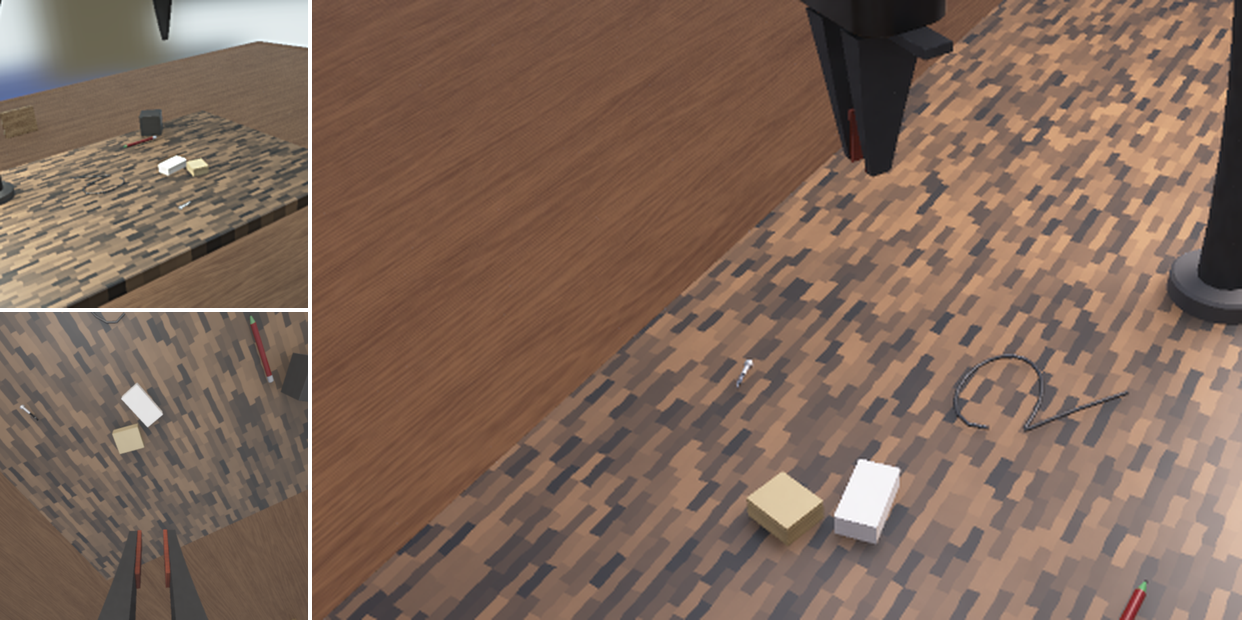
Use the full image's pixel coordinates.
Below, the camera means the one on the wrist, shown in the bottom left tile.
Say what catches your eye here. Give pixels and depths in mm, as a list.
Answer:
- block (142, 404): 410 mm
- bolt (28, 412): 424 mm
- pen (261, 349): 388 mm

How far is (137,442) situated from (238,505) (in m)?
0.240

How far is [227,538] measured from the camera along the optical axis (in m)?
1.741

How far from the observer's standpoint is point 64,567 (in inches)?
71.34

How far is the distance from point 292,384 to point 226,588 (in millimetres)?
1897

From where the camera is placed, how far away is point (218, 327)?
380 mm

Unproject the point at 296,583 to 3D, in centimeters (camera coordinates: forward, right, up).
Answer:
(196.1, 105.2, -87.0)

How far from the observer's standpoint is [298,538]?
5.776 ft

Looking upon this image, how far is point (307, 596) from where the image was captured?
79.89 inches

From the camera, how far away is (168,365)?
1.320 feet

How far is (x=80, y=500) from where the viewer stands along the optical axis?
0.507 m

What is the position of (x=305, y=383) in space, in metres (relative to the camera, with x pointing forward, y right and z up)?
(0.362, 0.207, 0.112)

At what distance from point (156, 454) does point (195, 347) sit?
180mm

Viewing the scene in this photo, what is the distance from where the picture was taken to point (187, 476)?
490 millimetres
